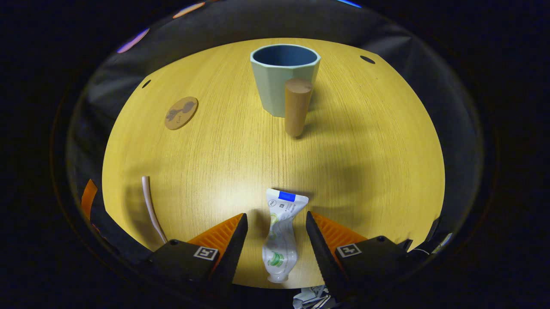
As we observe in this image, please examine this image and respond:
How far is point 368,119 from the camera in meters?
0.18

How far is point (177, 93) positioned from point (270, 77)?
26.8 centimetres

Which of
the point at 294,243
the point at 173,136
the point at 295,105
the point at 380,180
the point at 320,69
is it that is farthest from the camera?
the point at 320,69

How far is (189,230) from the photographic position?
15.2 cm

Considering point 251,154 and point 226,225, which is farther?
point 251,154

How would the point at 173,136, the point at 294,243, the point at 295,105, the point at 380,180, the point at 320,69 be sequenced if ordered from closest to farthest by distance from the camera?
the point at 295,105
the point at 294,243
the point at 380,180
the point at 173,136
the point at 320,69

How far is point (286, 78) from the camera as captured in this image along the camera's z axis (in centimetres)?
11.2

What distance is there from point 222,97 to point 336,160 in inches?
8.69

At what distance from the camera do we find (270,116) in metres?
0.20

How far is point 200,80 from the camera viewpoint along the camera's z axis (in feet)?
0.78

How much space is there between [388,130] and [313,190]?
0.18 meters

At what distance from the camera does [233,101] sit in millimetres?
210

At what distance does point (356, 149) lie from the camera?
0.560 ft

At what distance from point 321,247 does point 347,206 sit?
9.4 cm

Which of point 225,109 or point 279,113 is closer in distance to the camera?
point 279,113

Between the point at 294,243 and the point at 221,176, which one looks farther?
the point at 221,176

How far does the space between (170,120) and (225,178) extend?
0.610ft

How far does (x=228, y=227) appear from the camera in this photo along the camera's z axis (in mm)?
109

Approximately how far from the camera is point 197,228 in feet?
0.50

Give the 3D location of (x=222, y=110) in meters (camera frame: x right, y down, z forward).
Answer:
(-0.086, -0.092, 0.206)

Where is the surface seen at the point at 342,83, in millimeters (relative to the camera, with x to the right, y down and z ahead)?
(135, -167, 210)

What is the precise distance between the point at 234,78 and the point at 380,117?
293 mm

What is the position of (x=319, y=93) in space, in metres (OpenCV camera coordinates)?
(0.076, -0.127, 0.203)
